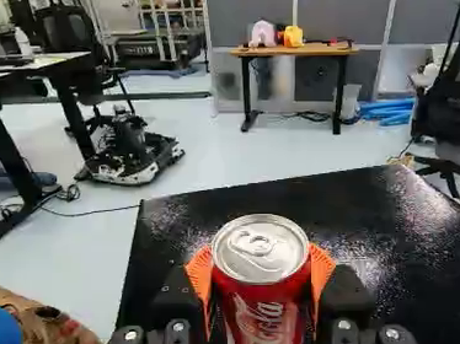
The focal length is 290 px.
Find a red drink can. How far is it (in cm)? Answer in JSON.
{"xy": [267, 317], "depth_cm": 16.0}
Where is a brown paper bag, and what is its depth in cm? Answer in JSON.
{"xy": [41, 332], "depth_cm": 90.3}
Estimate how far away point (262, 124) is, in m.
2.981
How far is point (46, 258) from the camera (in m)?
1.486
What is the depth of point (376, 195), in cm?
45.3
